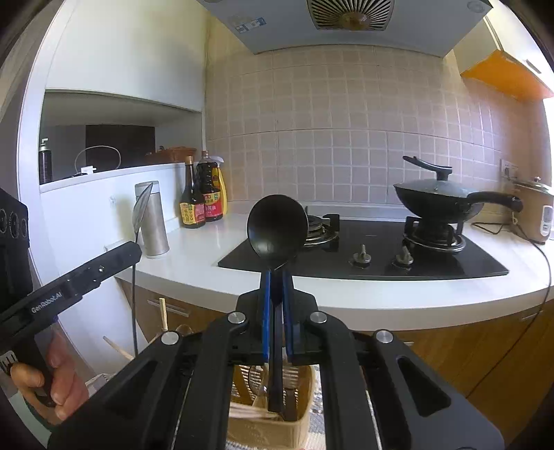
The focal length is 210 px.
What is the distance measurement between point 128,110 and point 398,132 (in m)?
1.067

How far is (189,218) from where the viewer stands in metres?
0.739

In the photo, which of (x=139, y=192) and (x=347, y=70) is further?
(x=347, y=70)

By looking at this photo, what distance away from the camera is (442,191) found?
0.392 meters

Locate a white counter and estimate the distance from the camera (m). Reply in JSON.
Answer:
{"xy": [346, 298], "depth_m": 0.324}

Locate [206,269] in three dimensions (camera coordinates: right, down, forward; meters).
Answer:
(-0.153, 0.096, 0.445)

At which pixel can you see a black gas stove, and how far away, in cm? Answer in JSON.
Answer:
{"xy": [364, 256], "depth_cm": 41.0}

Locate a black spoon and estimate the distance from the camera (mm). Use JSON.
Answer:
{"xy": [277, 225], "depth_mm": 123}

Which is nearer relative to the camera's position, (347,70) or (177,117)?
(347,70)

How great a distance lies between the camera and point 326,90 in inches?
28.23

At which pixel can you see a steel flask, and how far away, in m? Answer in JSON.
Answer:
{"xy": [154, 222], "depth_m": 0.483}

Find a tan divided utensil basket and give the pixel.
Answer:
(301, 428)

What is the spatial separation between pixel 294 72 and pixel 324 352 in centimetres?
95.8

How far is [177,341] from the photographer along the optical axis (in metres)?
0.061

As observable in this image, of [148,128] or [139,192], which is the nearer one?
[139,192]

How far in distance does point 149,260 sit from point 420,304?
613 mm

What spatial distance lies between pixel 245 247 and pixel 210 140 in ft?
2.075

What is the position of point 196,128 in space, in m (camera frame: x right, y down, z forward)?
(-0.379, -0.464, 0.888)

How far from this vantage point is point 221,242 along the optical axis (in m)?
0.600

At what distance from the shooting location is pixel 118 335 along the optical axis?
0.465m

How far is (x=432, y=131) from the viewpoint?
63.1 cm

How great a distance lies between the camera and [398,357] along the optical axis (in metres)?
0.052

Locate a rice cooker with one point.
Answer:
[535, 211]
